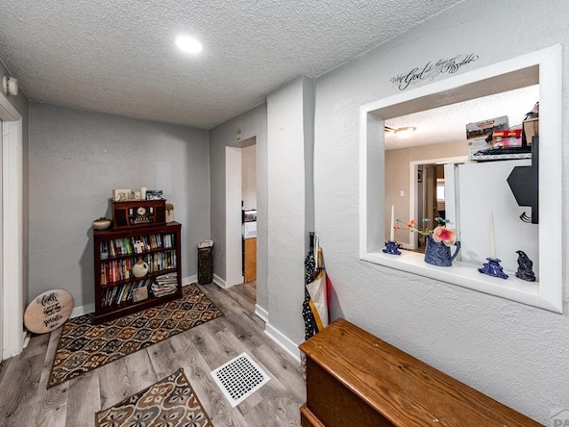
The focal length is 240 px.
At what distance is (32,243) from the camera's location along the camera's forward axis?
2.44m

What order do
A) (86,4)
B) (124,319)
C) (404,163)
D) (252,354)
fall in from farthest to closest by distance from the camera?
(404,163) > (124,319) > (252,354) > (86,4)

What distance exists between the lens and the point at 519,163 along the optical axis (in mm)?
1268

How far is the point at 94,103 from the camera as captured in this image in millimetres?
2435

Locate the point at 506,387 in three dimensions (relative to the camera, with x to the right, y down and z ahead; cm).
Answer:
(105, 82, 113)

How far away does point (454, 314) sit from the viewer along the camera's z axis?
1281 mm

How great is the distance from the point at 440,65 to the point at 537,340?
4.60ft

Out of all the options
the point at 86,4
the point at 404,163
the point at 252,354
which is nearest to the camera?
the point at 86,4

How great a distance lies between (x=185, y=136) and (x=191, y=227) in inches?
52.9

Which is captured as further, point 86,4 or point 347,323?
point 347,323

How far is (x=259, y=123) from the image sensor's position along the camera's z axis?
2588mm

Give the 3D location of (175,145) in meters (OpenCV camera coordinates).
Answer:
(-1.55, -0.96, 3.30)

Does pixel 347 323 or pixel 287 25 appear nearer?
pixel 287 25

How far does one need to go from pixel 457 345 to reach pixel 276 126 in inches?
79.4

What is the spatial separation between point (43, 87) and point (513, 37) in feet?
11.0

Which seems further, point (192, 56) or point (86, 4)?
point (192, 56)

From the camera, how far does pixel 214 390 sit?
1.67m

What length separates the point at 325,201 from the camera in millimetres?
1892

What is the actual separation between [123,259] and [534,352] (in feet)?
11.4

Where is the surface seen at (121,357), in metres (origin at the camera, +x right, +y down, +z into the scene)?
(-1.39, 1.23, 1.98)

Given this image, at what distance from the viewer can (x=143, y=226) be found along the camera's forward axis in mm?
2817

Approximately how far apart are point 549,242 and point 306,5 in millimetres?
1554

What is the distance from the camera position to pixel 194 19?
4.16 feet
